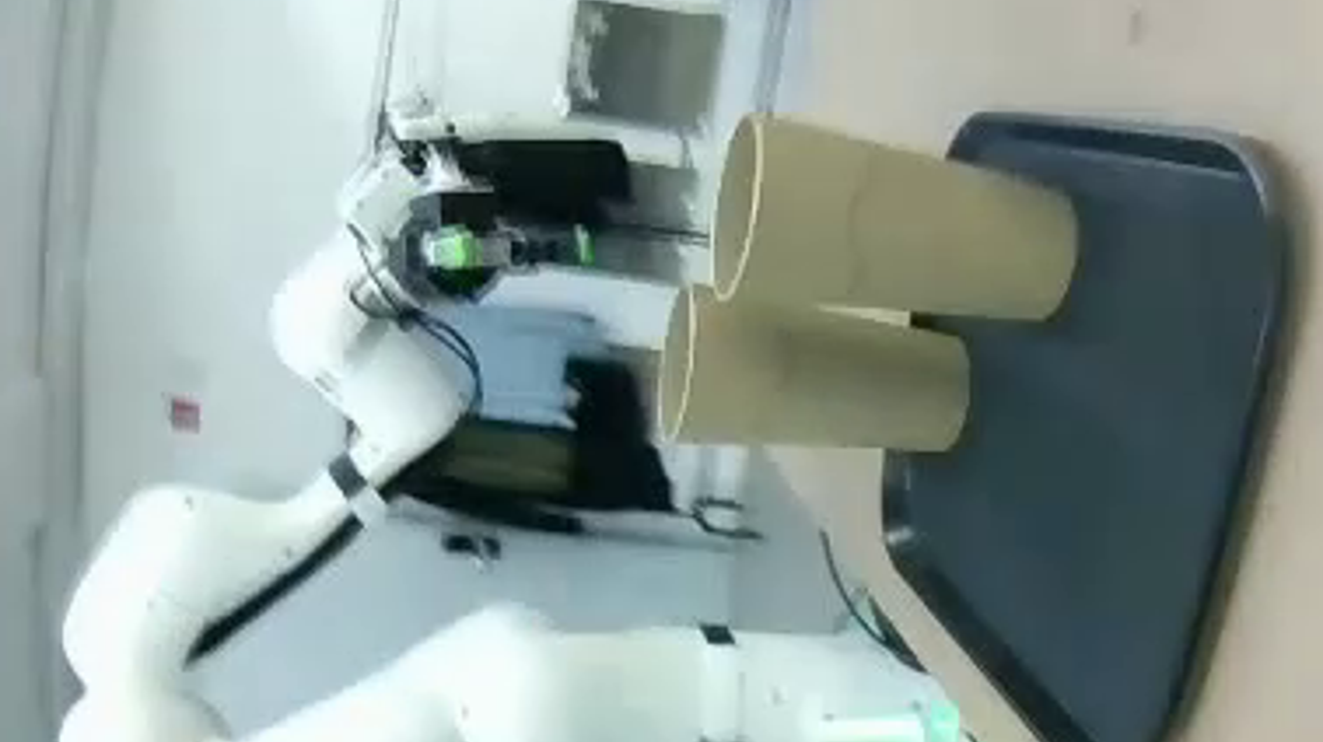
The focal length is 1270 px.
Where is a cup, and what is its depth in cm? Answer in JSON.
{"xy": [831, 218], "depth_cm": 52.7}
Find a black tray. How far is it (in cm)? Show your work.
Position in the image: (1065, 537)
Endpoints: (1018, 710), (1139, 128)
Apparent size = √((1139 − 1018)² + (710 − 128)²) = 594 px
True size ≈ 26.1 cm
Depth = focal length × true size / apparent size = 1270 × 26.1 / 594 = 55.8 cm
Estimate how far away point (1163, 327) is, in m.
0.485
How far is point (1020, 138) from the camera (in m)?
0.624
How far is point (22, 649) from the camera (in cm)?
375.7
